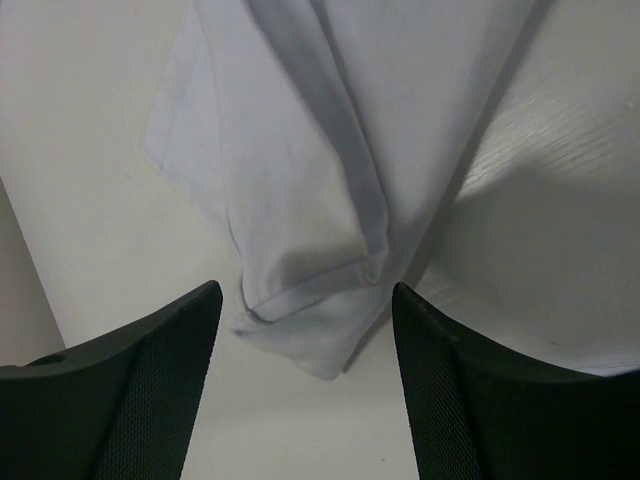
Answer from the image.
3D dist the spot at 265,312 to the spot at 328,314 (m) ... 0.030
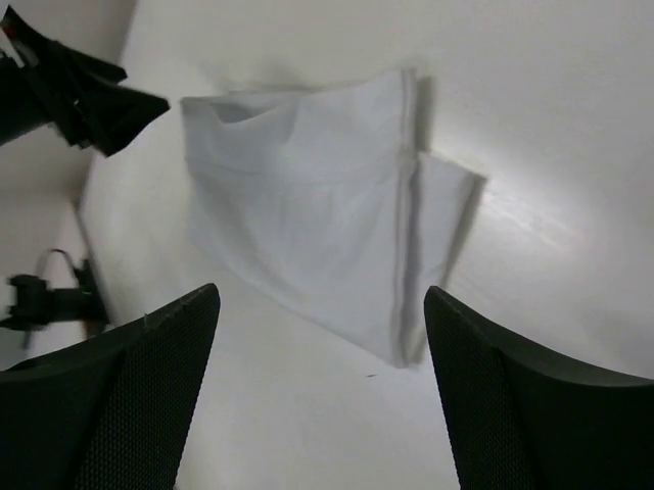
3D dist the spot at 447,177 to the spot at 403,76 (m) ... 0.090
